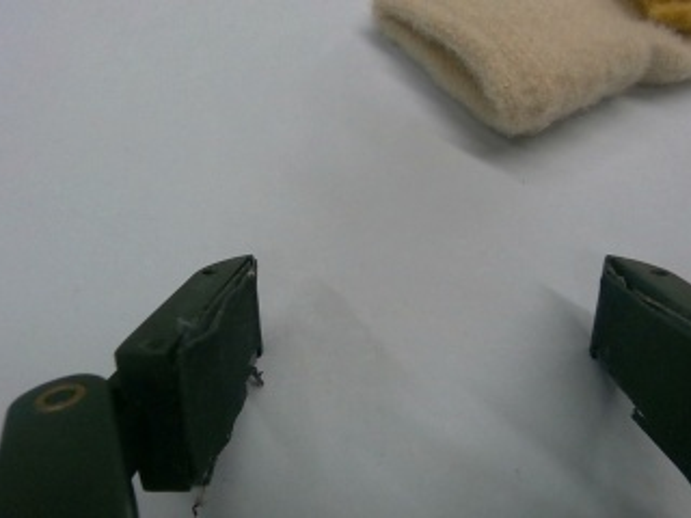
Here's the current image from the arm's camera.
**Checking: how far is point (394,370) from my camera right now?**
Around 10.3cm.

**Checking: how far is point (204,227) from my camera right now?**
Around 12.5cm.

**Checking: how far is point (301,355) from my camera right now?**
Around 10.6cm.

